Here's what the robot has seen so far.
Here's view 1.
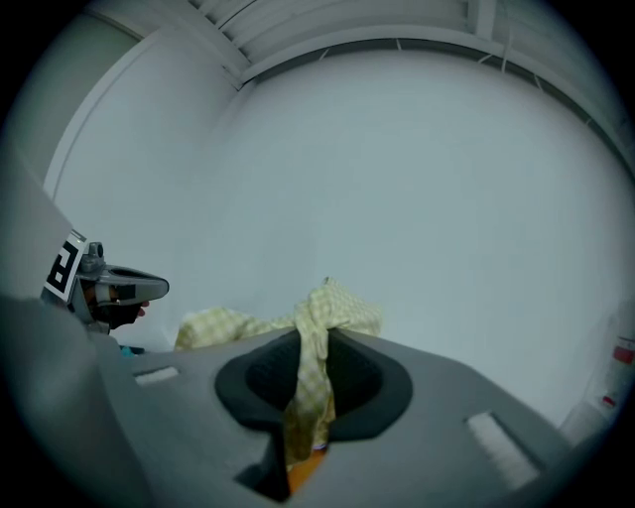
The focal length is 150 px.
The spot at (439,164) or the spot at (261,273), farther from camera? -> the spot at (261,273)
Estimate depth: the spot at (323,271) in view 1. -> about 17.9 inches
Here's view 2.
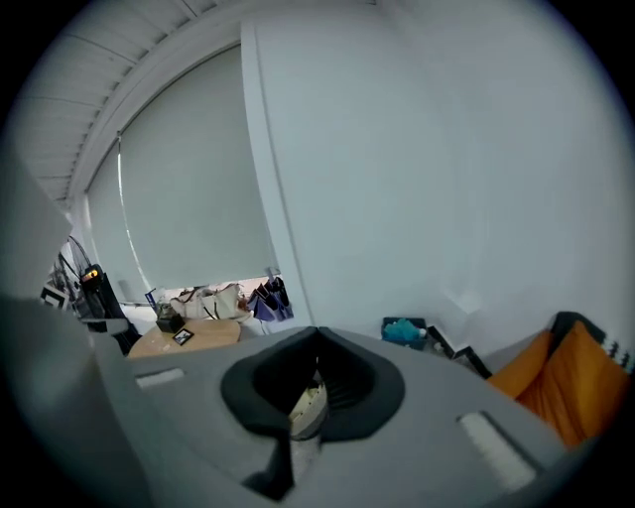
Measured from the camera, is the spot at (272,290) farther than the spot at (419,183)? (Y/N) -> Y
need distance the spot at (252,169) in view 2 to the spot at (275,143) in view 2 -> about 10.3 inches
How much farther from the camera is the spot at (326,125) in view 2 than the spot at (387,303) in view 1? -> 7.6 inches
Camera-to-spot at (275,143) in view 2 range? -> about 23.5 inches
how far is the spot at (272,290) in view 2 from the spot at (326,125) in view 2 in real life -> about 38.0 inches
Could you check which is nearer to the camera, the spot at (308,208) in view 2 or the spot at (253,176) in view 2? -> the spot at (308,208) in view 2
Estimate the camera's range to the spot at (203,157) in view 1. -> about 35.9 inches
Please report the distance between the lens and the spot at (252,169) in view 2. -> about 30.7 inches
